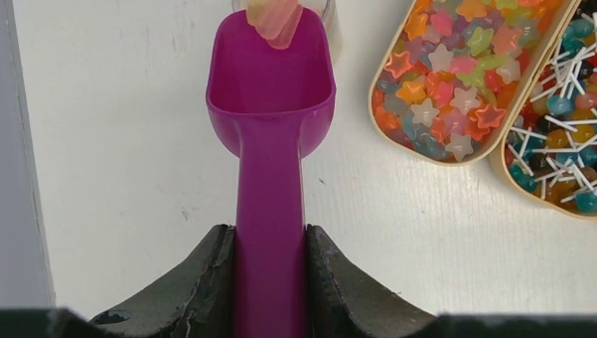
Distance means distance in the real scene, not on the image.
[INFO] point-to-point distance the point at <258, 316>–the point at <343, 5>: 32.3 cm
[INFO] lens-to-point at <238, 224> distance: 13.3 cm
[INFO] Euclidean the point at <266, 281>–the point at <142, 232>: 33.6 cm
